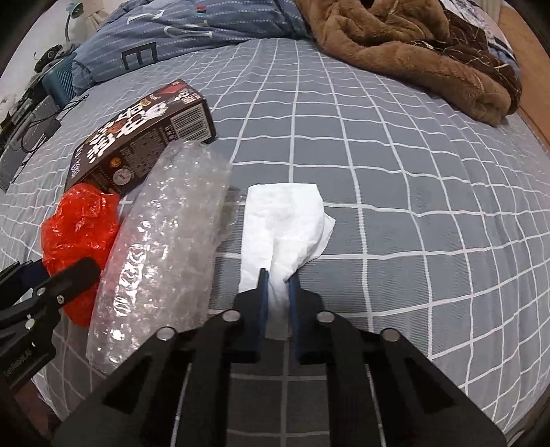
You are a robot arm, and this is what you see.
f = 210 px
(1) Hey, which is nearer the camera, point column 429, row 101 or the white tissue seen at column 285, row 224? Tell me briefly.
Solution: It's the white tissue seen at column 285, row 224.
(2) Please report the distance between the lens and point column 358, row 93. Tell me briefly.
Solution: Close to 23.8 centimeters.
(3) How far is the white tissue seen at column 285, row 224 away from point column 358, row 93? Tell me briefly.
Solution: Best guess: 23.8 centimeters.
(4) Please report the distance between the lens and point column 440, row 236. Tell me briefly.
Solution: Approximately 13.0 centimeters.
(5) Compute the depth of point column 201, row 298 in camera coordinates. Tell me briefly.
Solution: About 9.9 centimeters from the camera.
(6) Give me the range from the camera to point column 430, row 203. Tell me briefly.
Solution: It's roughly 14.4 centimeters from the lens.
